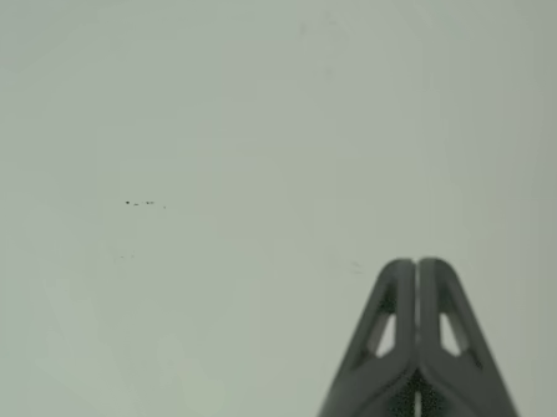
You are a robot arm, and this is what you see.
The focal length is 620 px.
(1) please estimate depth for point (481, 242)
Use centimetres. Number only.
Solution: 68.6
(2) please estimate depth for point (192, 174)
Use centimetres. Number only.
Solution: 72.3
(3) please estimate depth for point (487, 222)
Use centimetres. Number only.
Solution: 66.9
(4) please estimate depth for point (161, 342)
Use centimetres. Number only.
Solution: 81.6
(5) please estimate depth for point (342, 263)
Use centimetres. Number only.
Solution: 74.0
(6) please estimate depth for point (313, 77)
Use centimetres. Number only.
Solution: 63.5
